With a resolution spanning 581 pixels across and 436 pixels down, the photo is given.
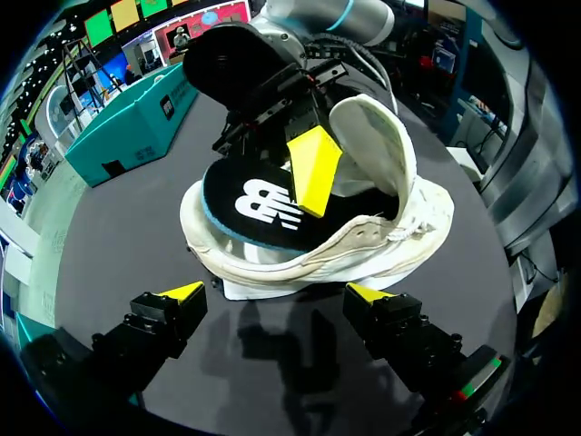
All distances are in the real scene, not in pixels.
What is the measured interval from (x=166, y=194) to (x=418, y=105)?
294.4 cm

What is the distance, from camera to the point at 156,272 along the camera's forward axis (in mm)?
205

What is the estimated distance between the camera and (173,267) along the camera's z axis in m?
0.209

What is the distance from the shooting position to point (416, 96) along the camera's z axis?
191.5 cm

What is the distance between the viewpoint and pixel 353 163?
0.149 meters

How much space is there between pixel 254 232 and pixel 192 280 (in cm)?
15.3

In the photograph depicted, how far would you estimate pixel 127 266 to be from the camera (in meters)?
0.211

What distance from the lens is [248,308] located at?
0.182 metres

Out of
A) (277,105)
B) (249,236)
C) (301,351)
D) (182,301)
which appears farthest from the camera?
(301,351)

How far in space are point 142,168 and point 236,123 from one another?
0.326m

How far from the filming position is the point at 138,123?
250 mm

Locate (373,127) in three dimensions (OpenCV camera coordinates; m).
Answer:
(0.049, -0.049, 0.089)

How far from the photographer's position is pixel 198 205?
0.379 ft

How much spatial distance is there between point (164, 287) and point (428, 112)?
300.0 cm

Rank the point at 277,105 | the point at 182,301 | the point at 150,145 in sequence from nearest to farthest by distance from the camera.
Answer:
the point at 182,301, the point at 277,105, the point at 150,145

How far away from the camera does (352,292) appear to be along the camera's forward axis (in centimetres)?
9.6

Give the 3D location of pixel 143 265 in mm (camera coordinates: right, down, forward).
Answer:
(-197, 68, 211)

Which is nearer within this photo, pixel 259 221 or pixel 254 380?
pixel 259 221

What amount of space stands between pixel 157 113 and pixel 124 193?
18.0 cm

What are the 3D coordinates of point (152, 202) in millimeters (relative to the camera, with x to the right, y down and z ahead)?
(-222, -26, 270)

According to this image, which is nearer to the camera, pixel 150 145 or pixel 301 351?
pixel 301 351

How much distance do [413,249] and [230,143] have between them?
0.628 ft

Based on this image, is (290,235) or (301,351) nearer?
(290,235)
